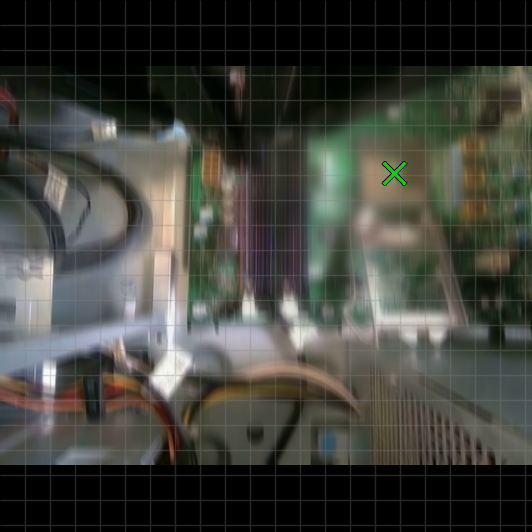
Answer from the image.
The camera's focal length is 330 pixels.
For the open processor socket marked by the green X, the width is 4 centimetres.
